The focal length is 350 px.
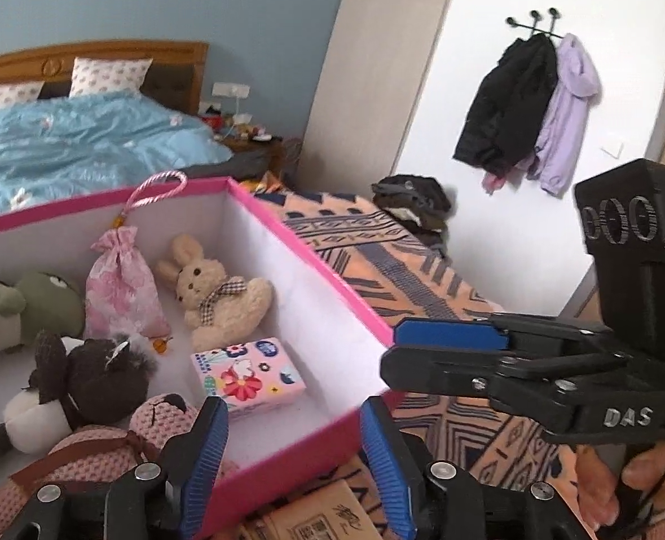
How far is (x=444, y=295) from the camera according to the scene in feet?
1.542

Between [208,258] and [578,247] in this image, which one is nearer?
[208,258]

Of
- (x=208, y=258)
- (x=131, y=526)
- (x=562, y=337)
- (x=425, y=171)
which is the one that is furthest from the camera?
(x=425, y=171)

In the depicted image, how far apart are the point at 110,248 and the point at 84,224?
0.032 metres

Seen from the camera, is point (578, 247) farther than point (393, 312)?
Yes

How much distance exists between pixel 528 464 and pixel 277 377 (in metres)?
0.265

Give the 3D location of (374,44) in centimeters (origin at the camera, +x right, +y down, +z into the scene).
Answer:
(29.3, -139.8, 180.5)

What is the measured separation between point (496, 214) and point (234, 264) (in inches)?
57.96

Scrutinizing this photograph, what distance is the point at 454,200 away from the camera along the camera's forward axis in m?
1.656

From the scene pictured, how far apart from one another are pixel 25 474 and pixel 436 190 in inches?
66.05

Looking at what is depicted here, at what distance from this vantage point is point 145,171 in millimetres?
859

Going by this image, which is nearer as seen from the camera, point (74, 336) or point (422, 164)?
point (74, 336)

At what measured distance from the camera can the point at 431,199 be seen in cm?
156.9

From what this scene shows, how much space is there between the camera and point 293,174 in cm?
256.8

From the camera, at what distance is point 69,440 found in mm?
123

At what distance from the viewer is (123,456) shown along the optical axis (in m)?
0.131

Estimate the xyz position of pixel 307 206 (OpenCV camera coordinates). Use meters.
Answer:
(-0.041, -0.107, 0.575)

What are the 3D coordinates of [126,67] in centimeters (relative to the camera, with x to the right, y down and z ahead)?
(-98.9, -108.2, 131.7)

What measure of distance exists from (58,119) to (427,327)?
158.2 centimetres

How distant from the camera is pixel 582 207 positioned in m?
0.153

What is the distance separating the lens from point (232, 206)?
0.988ft

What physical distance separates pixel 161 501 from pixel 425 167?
1.879m

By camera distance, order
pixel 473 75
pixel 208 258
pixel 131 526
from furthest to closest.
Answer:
1. pixel 473 75
2. pixel 208 258
3. pixel 131 526
